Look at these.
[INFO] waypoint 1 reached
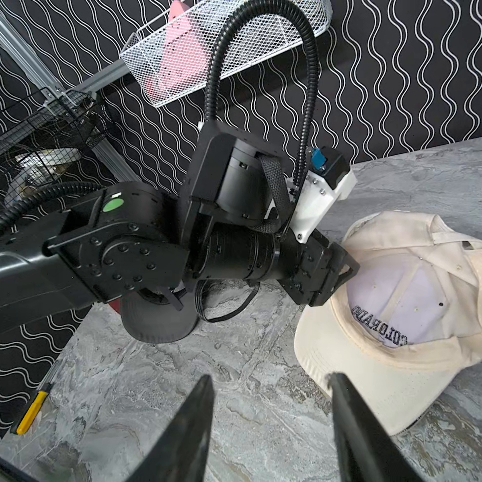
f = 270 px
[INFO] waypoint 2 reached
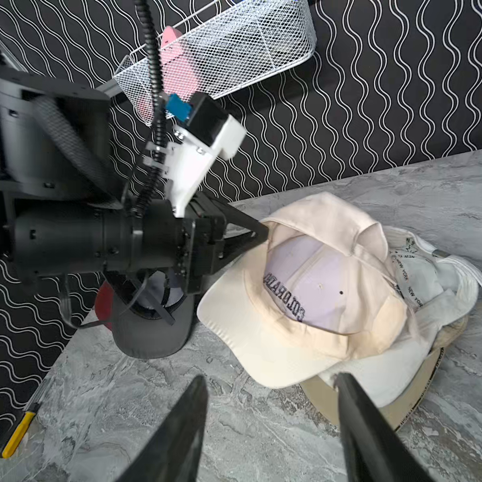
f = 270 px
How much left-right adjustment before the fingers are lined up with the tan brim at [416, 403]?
Right by 17.4 cm
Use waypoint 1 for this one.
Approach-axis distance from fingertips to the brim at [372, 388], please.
14.5 cm
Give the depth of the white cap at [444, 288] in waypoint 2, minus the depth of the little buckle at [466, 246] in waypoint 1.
7.1 cm
